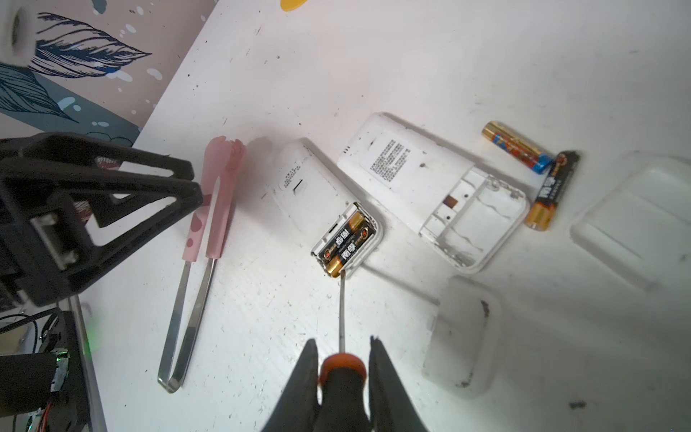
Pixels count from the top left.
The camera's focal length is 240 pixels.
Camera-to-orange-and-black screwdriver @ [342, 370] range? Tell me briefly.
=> The depth is 8.3 centimetres.
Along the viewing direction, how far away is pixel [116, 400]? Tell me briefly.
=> 26.5 centimetres from the camera.
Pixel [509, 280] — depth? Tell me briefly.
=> Roughly 13.4 centimetres from the viewpoint.
